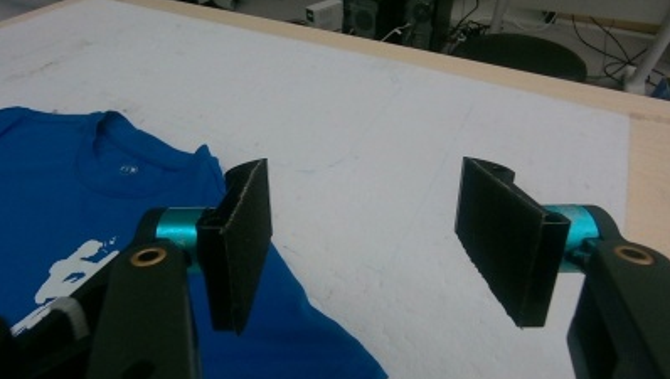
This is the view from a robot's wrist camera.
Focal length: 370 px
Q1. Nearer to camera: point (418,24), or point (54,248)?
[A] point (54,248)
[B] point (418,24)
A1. [A]

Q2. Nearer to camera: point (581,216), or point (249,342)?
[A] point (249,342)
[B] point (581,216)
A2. [B]

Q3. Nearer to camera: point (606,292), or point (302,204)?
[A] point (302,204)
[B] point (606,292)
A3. [B]

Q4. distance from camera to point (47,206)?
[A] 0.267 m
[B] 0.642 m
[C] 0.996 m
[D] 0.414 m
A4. [A]

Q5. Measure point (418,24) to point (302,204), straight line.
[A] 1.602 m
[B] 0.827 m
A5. [A]

